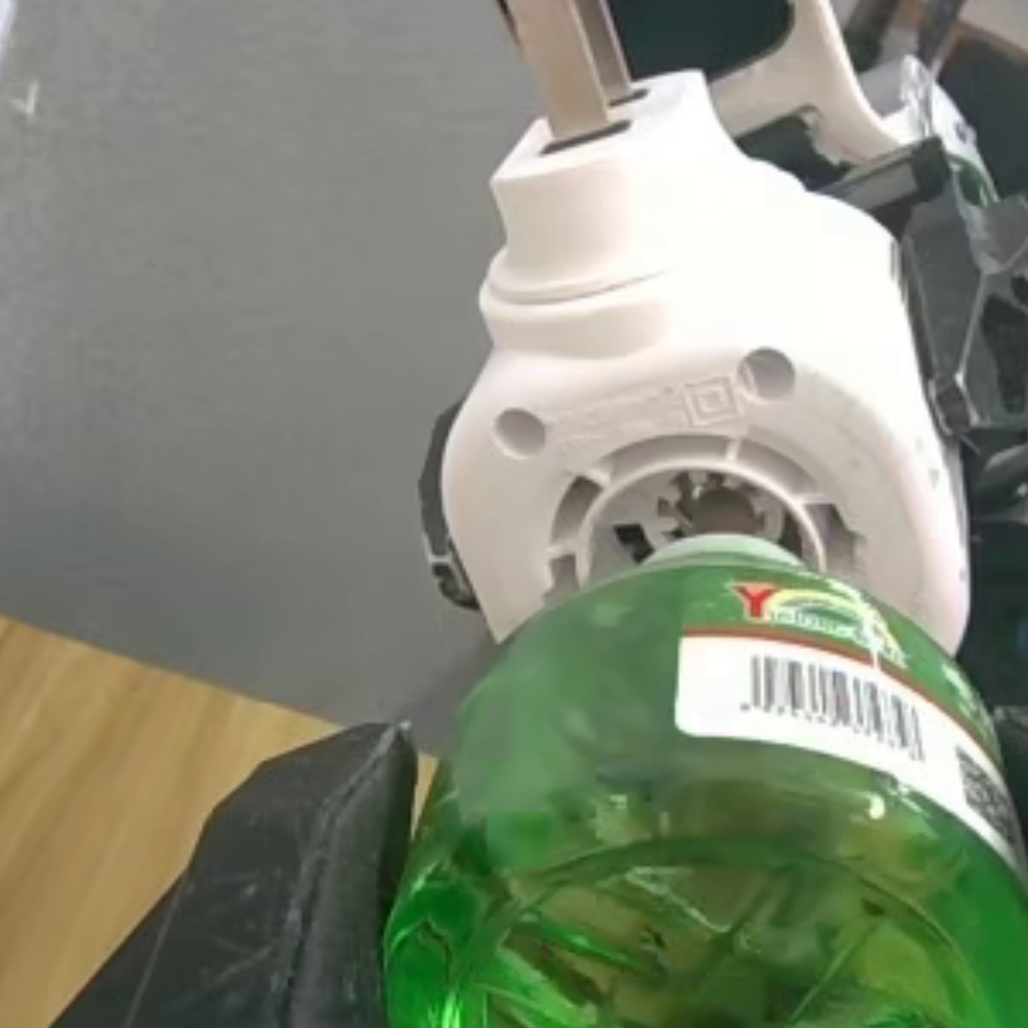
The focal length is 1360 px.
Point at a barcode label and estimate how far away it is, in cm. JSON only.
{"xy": [769, 690], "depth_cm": 8.4}
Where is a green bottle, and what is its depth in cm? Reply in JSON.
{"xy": [721, 964], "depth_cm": 8.5}
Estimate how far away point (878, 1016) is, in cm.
8.6
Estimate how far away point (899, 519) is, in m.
0.129
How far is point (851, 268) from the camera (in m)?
0.134
